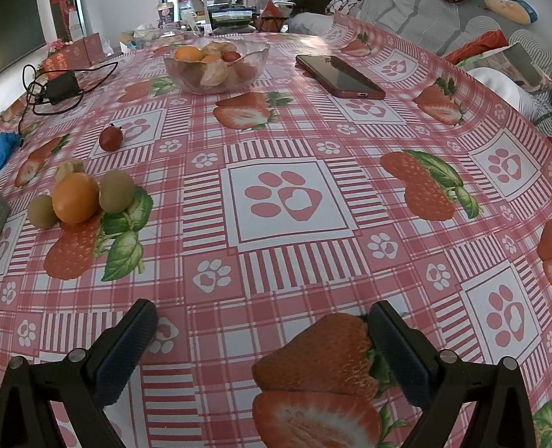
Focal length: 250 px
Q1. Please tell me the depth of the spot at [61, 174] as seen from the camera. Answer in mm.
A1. 137 mm.

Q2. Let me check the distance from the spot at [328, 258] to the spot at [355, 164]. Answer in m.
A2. 0.087 m.

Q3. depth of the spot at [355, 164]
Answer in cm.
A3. 18.2 cm.

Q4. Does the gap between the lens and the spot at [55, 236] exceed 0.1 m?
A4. Yes.

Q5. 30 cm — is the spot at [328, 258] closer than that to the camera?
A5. Yes.

